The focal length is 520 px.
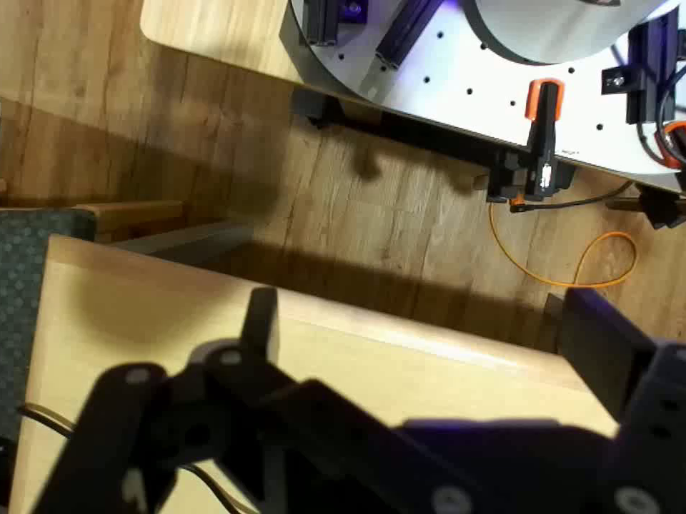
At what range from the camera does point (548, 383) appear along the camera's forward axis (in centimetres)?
56.7

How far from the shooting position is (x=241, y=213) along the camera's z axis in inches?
49.86

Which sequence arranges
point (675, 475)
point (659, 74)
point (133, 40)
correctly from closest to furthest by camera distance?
point (675, 475) < point (659, 74) < point (133, 40)

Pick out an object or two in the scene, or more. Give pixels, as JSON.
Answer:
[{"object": "cable", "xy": [211, 482]}]

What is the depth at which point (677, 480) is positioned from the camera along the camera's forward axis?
74 mm

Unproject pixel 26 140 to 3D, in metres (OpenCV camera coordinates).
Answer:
(-0.791, -0.292, 1.283)

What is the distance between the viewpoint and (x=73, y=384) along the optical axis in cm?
58.5

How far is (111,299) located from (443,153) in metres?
0.817

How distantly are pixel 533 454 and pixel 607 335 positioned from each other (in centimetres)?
6.1

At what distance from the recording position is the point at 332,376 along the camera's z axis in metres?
0.578

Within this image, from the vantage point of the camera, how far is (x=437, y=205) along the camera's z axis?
124.6cm

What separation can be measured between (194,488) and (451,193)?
0.881 metres

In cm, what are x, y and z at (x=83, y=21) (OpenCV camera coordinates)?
(-62.5, -56.9, 124.3)

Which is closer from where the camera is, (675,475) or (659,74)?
(675,475)

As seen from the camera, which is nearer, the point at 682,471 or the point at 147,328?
the point at 682,471

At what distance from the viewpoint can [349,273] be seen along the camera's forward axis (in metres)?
1.273

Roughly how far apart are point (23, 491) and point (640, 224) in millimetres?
1279

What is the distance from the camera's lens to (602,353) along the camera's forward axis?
5.54 inches
